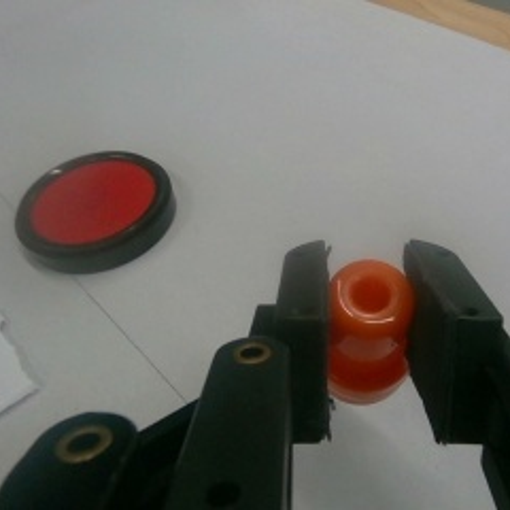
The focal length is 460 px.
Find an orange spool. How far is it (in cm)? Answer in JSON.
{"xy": [372, 298], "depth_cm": 9.7}
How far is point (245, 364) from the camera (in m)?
0.068
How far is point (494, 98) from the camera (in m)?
0.279
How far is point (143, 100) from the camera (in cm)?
28.6
